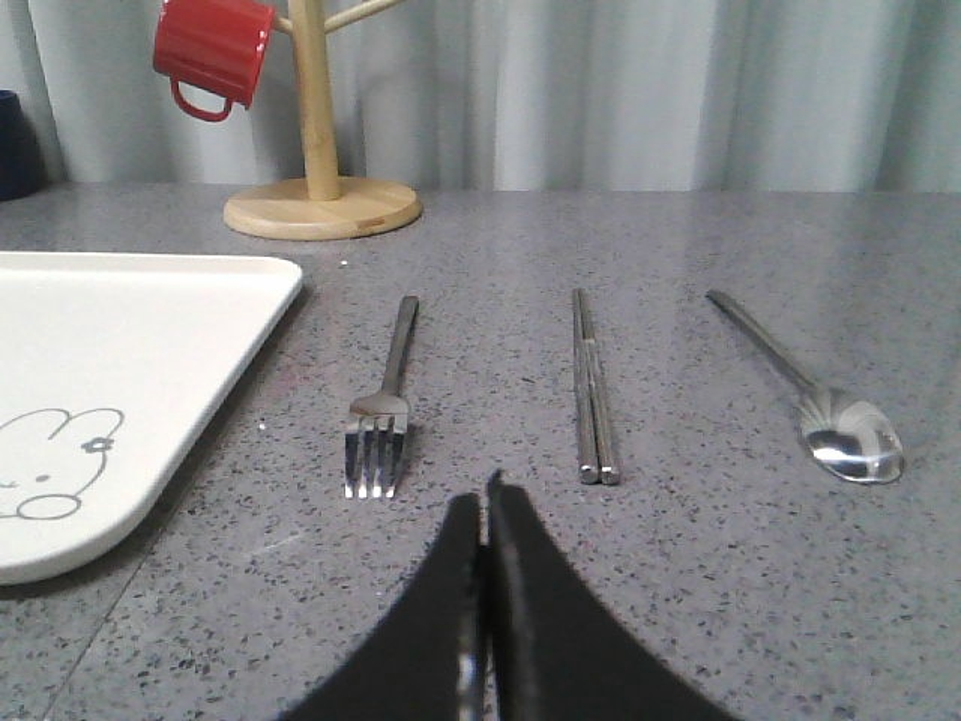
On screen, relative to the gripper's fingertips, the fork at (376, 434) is higher.
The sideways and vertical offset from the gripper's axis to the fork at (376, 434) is 42 millimeters left and 59 millimeters down.
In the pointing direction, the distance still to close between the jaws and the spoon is 160 millimeters.
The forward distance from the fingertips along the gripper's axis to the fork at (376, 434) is 150 millimeters.
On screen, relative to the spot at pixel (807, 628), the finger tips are higher.
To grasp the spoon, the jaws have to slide right.
